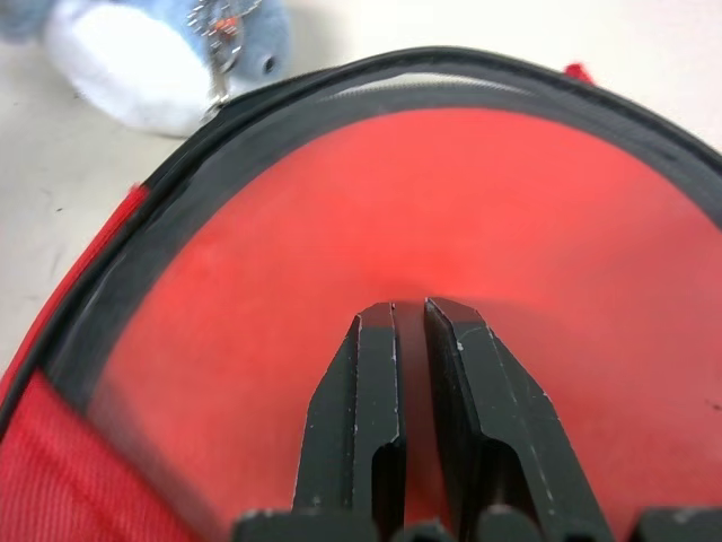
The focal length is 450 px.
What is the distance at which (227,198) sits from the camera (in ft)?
0.388

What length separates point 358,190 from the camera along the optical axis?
120 mm

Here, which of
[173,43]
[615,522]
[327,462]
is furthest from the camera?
[173,43]

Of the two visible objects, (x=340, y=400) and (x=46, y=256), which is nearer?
(x=340, y=400)

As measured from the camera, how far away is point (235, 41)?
133 mm

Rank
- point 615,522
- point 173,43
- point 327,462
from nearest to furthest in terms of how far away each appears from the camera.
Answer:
point 327,462 → point 615,522 → point 173,43

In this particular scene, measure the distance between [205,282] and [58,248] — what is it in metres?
0.057

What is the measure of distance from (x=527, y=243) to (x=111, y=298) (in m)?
0.104

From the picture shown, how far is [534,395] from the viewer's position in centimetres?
6.7

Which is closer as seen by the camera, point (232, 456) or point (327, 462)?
point (327, 462)

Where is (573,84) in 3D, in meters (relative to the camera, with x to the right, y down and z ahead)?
(0.067, -0.057, 0.135)

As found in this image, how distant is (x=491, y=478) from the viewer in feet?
0.207

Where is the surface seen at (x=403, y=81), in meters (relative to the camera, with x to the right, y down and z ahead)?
(0.015, -0.058, 0.137)

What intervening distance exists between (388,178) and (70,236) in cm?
9.6

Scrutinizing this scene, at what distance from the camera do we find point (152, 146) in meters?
0.136

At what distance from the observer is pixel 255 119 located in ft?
0.414

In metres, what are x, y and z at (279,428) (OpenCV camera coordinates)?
(-0.016, 0.033, 0.093)

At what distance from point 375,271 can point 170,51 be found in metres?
0.089

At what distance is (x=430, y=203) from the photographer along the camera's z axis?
0.391 feet

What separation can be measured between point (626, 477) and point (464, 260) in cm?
5.8

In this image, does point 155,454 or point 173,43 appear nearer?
point 155,454

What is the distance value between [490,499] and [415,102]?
109mm

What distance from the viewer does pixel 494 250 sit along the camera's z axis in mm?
114
